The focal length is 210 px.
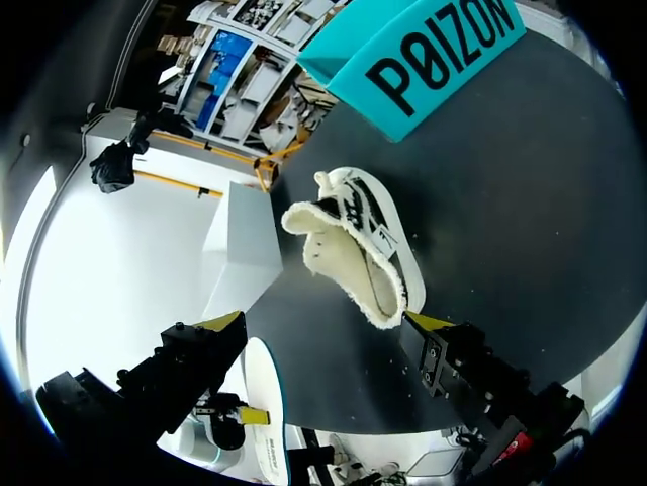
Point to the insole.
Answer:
(265,430)

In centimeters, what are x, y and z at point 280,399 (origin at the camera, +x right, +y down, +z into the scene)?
(-5.2, 18.8, 19.8)

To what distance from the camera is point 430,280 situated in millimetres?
235

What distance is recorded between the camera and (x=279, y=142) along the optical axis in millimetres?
2252

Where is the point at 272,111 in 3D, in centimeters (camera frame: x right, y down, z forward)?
(-60.7, -149.1, 211.4)

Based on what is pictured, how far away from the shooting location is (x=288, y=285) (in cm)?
47.5

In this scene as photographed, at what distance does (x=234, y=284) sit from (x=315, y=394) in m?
0.319

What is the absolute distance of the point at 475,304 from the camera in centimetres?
18.4

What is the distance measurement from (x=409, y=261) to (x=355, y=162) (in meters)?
0.222

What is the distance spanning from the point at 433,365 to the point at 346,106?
52.5 centimetres

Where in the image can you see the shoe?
[354, 244]

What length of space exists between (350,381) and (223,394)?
8.44 inches

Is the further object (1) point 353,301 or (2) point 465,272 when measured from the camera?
(1) point 353,301

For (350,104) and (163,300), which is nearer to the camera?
(350,104)

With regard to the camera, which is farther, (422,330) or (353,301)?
(353,301)

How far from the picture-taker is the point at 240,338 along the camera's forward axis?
100mm

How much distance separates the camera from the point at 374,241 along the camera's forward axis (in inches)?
9.03

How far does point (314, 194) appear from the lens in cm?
46.2

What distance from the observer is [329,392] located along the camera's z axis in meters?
0.315
